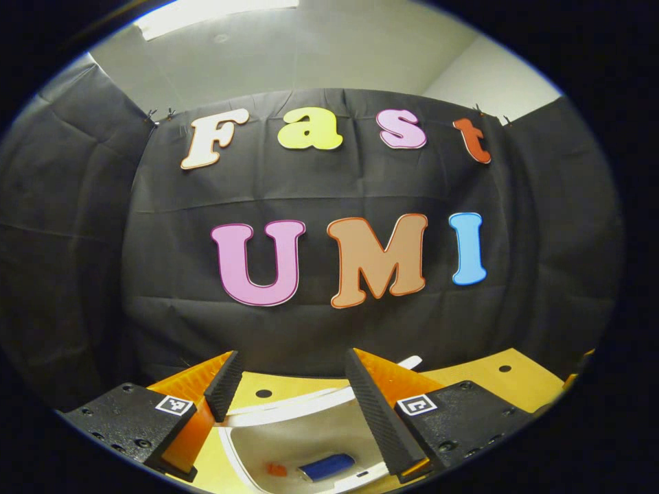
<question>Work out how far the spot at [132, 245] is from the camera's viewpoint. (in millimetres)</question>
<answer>570 millimetres</answer>
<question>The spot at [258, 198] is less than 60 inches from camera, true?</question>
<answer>yes</answer>
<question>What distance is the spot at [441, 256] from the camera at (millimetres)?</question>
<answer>666 millimetres</answer>
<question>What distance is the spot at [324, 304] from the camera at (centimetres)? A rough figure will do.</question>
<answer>64 centimetres</answer>
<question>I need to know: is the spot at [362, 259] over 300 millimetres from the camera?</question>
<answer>yes</answer>
